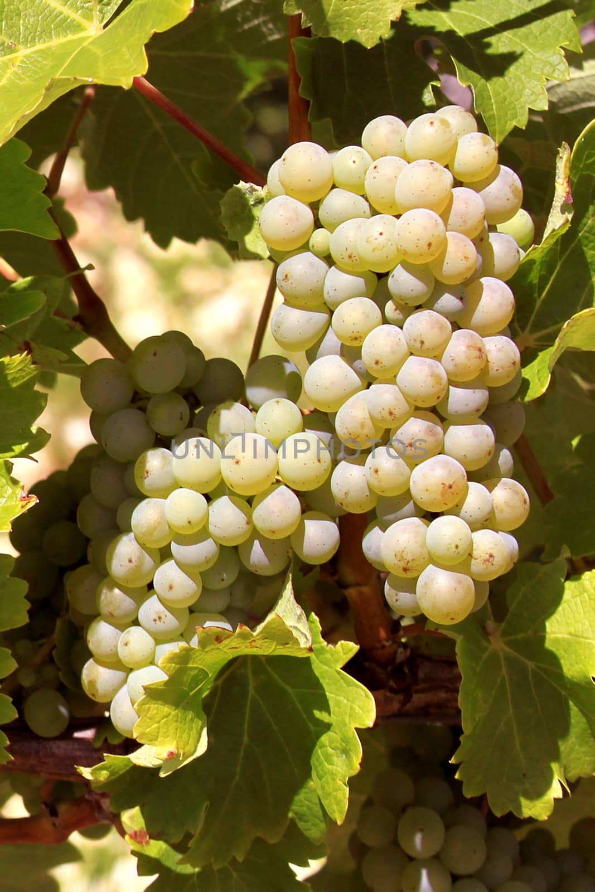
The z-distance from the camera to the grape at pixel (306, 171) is 41.2cm.
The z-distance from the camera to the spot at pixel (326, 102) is 45.5cm.
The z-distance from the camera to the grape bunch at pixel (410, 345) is 40.6cm.
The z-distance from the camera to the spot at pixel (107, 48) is 41.2cm.
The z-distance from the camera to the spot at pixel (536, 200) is 53.1cm.
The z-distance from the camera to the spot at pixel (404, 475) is 41.2cm.
